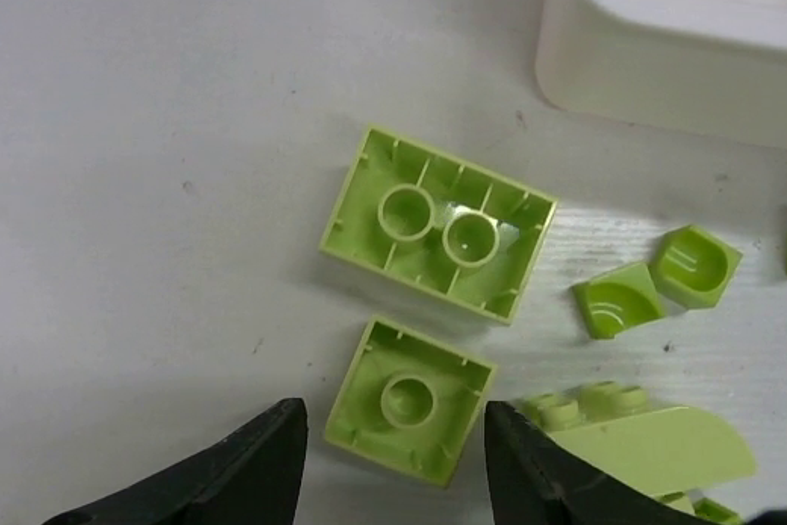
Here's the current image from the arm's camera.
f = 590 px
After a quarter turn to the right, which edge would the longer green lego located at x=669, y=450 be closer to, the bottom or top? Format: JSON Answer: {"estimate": "bottom"}
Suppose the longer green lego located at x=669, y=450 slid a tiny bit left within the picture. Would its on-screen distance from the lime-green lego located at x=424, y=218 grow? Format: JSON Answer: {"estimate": "no"}
